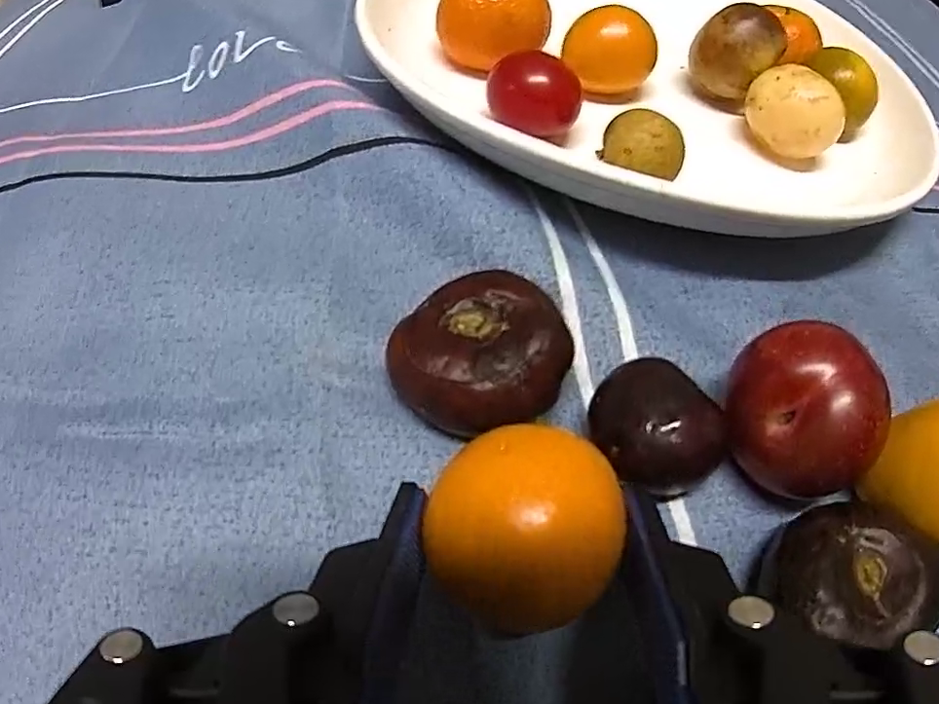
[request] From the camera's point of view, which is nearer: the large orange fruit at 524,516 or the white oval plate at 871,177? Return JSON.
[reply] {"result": "large orange fruit"}
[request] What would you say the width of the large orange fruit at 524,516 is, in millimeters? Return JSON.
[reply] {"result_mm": 35}
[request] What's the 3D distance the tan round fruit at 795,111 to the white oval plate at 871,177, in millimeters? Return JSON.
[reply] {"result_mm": 50}
